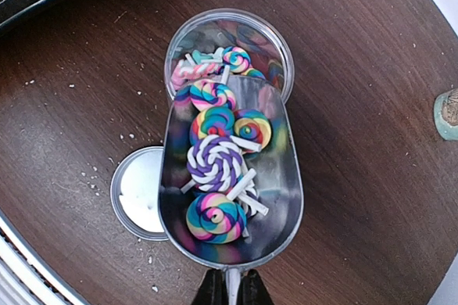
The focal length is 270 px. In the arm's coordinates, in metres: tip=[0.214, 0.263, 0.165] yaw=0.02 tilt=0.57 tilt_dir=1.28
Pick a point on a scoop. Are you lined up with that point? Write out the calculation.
Scoop: at (279, 186)
Spot straight below the gripper: (232, 280)
Error right in the image ≈ 0.026 m
Error up in the image ≈ 0.035 m
Image right, in the arm's axes = (cos(yaw), sin(yaw)) = (cos(0.02), sin(0.02)) = (1.000, 0.020)
Image up, in the arm's axes = (-sin(yaw), cos(yaw)) = (-0.020, 1.000)
Move = error right × image right + error up × image up = 0.026 × (1.000, 0.020) + 0.035 × (-0.020, 1.000) = (0.025, 0.036) m
Target = tip + move = (0.214, 0.263) + (0.025, 0.036) = (0.239, 0.299) m
Distance to move = √(0.025² + 0.036²) = 0.044 m
Lined up (within 0.02 m)? 0.044 ≥ 0.02, so no
